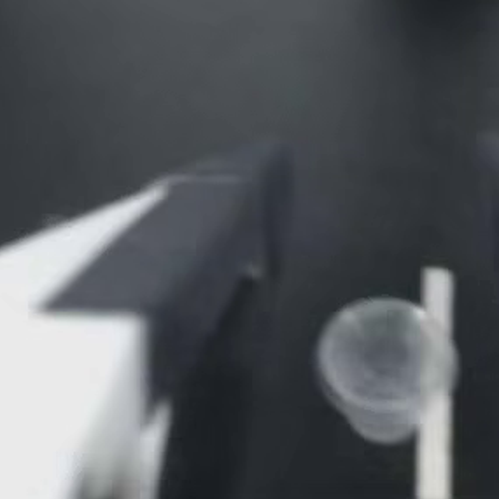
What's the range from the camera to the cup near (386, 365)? About 37.1 centimetres
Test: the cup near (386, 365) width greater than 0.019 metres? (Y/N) Y
